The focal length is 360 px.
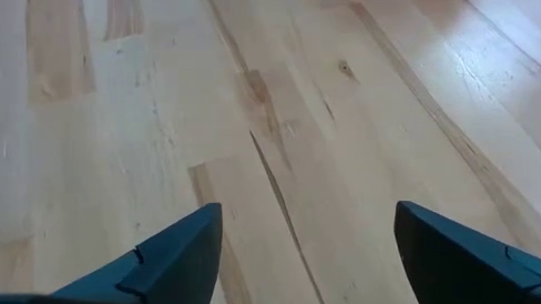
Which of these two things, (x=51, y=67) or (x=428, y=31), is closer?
(x=51, y=67)

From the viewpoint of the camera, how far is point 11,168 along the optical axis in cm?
21.8

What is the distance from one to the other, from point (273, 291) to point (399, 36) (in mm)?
220

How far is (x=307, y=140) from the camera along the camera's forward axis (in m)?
0.23

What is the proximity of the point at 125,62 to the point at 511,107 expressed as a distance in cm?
27.8

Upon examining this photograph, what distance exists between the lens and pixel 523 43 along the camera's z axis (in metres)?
0.28

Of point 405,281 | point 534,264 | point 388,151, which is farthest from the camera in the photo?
point 388,151

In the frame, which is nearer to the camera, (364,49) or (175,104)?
(175,104)

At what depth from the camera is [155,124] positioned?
0.24m

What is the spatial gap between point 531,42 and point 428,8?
3.41 inches

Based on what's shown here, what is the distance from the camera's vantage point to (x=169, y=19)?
0.960 ft

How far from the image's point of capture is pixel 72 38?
0.28 meters

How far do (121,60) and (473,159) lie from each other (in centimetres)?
25.2

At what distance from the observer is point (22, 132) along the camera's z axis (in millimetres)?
232

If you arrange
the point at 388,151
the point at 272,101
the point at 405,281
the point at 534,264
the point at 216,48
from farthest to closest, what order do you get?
1. the point at 216,48
2. the point at 272,101
3. the point at 388,151
4. the point at 405,281
5. the point at 534,264

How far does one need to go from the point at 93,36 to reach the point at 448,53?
0.27m

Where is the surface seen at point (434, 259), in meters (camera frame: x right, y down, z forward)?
(0.038, 0.025, 0.082)

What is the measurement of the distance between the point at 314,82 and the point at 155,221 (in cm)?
14.1

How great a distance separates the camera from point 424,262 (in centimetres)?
8.7

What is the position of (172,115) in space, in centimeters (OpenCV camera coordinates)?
(-6.4, -2.4, 24.1)

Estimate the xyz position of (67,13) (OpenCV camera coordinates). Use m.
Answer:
(-0.162, -0.110, 0.294)

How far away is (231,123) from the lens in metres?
0.24

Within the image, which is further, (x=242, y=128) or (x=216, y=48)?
(x=216, y=48)
